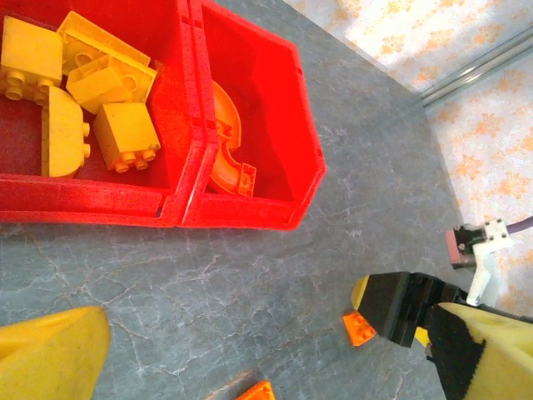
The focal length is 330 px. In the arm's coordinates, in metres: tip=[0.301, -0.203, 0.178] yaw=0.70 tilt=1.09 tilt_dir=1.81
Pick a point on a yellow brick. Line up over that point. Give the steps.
Yellow brick: pixel (125, 131)
Spot straight below the gripper: (102, 344)
Offset right in the image ≈ -0.023 m (measured parallel to the ground, though from here the point appears right of the landing spot)
Offset up in the image ≈ 0.137 m
Image right, in the arm's axes = (cos(yaw), sin(yaw)) = (cos(0.70), sin(0.70)) = (0.765, 0.644)
Image up, in the arm's axes = (-sin(yaw), cos(yaw)) = (-0.644, 0.765)
Move = offset right × image right + offset up × image up = -0.023 × (0.765, 0.644) + 0.137 × (-0.644, 0.765) = (-0.106, 0.090) m
New position = tip + move = (0.301, -0.203) + (-0.106, 0.090) = (0.195, -0.113) m
Distance to move = √((-0.106)² + 0.090²) = 0.139 m
Lined up before moving (within 0.02 m)? 0.139 ≥ 0.02, so no
